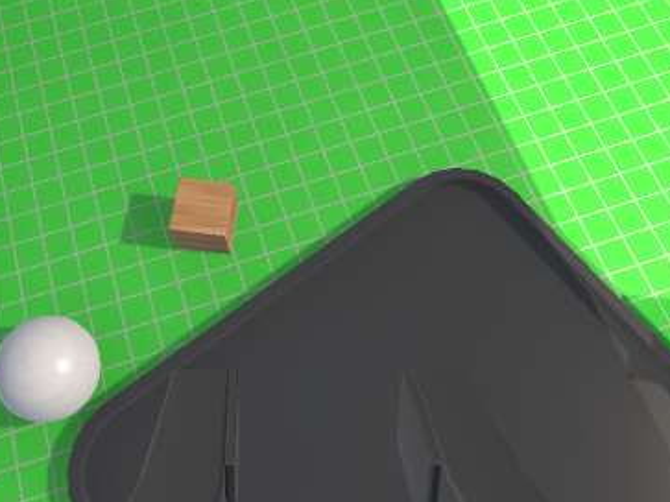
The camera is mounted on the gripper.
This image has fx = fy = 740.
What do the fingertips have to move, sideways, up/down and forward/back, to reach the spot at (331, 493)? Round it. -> right by 2 centimetres; down by 17 centimetres; forward by 16 centimetres
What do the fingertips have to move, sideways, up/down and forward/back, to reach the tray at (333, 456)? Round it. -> right by 3 centimetres; down by 16 centimetres; forward by 18 centimetres
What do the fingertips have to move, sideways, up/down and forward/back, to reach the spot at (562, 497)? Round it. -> right by 13 centimetres; down by 17 centimetres; forward by 16 centimetres
